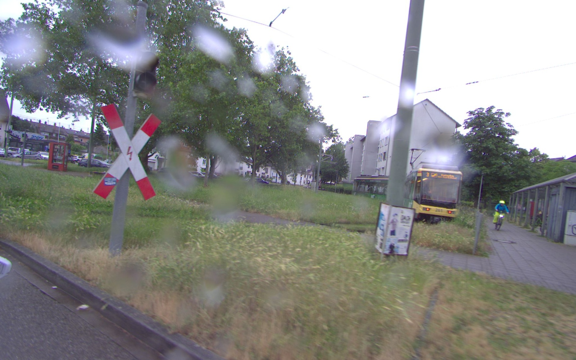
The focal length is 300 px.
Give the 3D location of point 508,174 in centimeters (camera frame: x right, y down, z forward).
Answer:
(2321, -144, 3142)

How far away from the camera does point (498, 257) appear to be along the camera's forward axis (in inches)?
330

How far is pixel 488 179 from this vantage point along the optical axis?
33444 mm

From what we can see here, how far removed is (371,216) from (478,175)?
28.5 metres

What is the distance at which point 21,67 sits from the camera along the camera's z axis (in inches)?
881

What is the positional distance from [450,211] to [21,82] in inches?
1132

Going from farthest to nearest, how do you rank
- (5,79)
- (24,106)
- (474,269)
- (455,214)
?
(24,106) > (5,79) > (455,214) > (474,269)

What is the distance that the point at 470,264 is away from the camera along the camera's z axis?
22.8 ft

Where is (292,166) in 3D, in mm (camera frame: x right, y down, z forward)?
(409, -2668, 37744)

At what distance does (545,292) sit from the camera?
17.3ft

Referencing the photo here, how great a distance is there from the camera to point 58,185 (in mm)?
9690

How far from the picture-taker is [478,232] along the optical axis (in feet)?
31.3

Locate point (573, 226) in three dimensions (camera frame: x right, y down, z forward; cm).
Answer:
(1168, 154, 1217)

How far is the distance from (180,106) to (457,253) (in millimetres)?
17036

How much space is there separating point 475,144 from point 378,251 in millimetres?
34936

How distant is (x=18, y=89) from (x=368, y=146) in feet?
171

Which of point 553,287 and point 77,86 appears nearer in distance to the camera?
point 553,287

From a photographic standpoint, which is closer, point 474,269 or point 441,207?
point 474,269

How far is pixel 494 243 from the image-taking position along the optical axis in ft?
37.2

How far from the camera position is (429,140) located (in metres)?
50.5

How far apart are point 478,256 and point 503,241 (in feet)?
16.8

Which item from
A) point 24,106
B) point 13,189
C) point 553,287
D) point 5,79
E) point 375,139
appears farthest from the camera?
point 375,139

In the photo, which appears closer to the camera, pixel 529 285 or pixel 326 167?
pixel 529 285
